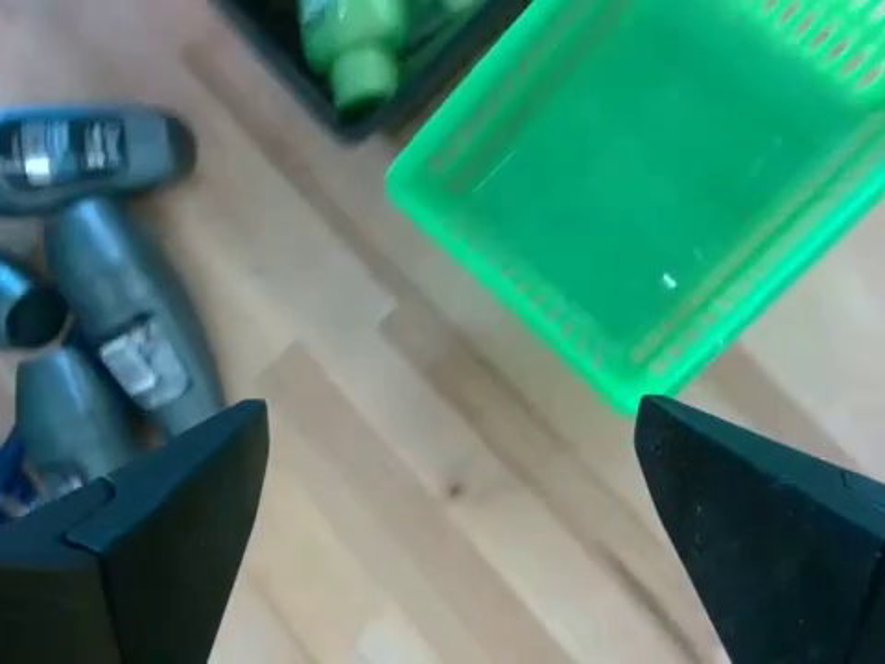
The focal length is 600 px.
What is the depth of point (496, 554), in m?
0.246
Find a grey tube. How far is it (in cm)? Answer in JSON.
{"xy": [111, 270], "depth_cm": 23.9}
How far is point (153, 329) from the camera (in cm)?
24.2
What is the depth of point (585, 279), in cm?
23.5
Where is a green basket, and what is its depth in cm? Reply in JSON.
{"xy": [668, 139], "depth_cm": 22.9}
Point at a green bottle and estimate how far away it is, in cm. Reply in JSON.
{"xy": [353, 28], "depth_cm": 19.9}
